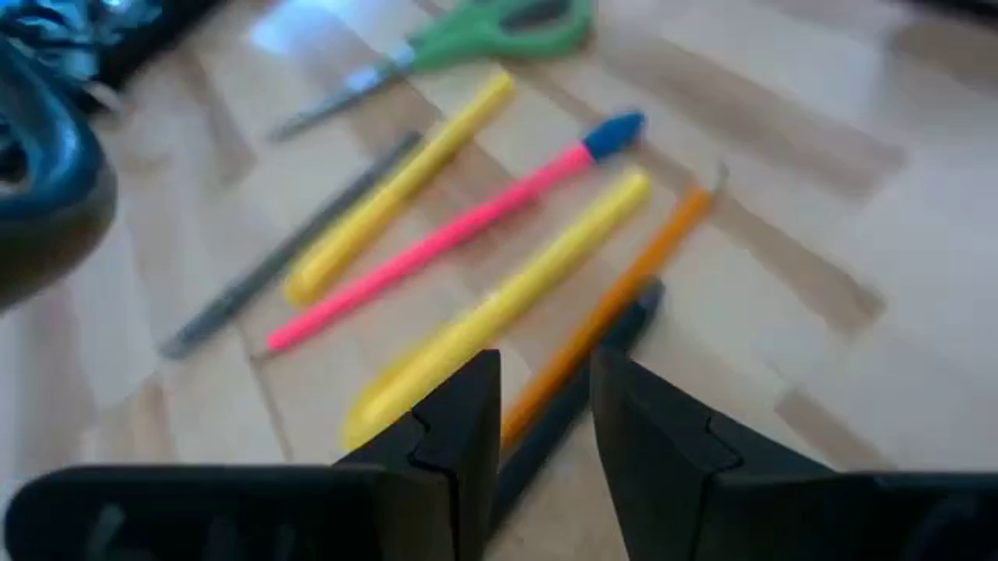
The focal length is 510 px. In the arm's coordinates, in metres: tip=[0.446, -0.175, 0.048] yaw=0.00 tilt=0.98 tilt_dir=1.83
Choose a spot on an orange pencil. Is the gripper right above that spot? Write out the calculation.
Orange pencil: pixel (604, 312)
Going straight down, the gripper lands at: (598, 436)
Gap right in the image ≈ 0.007 m
Gap up in the image ≈ 0.038 m
Image right, in the arm's axes = (cos(yaw), sin(yaw)) = (cos(0.00), sin(0.00)) = (1.000, 0.000)
Image up, in the arm's axes = (-sin(yaw), cos(yaw)) = (0.000, 1.000)
Move = gap right · image right + gap up · image up = 0.007 · (1.000, 0.000) + 0.038 · (0.000, 1.000) = (0.007, 0.038) m
Goal = tip + move = (0.446, -0.175) + (0.007, 0.038) = (0.453, -0.137) m
Distance to move = √(0.007² + 0.038²) = 0.039 m
Lined up (within 0.02 m)? 0.039 ≥ 0.02, so no
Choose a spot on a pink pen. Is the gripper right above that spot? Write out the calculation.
Pink pen: pixel (452, 234)
Going straight down, the gripper lands at: (598, 436)
Gap right in the image ≈ -0.046 m
Gap up in the image ≈ 0.080 m
Image right, in the arm's axes = (cos(yaw), sin(yaw)) = (cos(0.00), sin(0.00)) = (1.000, 0.000)
Image up, in the arm's axes = (-sin(yaw), cos(yaw)) = (0.000, 1.000)
Move = gap right · image right + gap up · image up = -0.046 · (1.000, 0.000) + 0.080 · (0.000, 1.000) = (-0.046, 0.080) m
Goal = tip + move = (0.446, -0.175) + (-0.046, 0.080) = (0.400, -0.095) m
Distance to move = √((-0.046)² + 0.080²) = 0.092 m
Lined up (within 0.02 m)? 0.092 ≥ 0.02, so no
